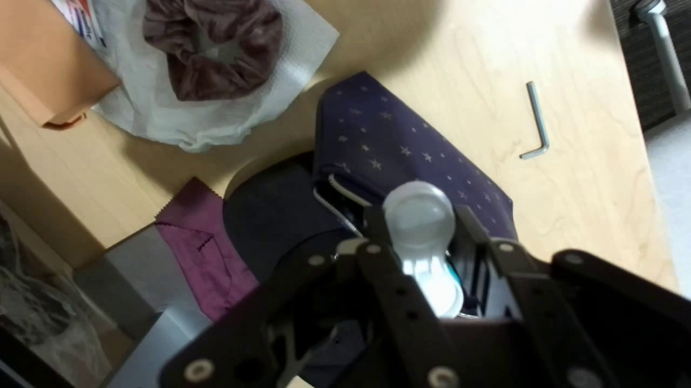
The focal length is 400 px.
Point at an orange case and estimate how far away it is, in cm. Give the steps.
Pixel: (49, 65)
Edge pixels: (5, 89), (73, 30)
Span in pixels = √((73 − 5)² + (89 − 30)²) = 90 px
True span ≈ 6.7 cm
Depth = focal length × true span / span in pixels = 400 × 6.7 / 90 = 29.8 cm
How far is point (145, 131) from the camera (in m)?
0.338
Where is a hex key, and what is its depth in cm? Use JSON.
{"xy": [539, 120], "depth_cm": 30.3}
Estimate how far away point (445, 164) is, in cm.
27.5
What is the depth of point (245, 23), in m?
0.274
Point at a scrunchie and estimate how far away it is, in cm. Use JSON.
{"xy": [215, 48], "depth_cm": 28.9}
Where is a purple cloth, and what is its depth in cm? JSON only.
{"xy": [208, 242], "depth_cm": 38.7}
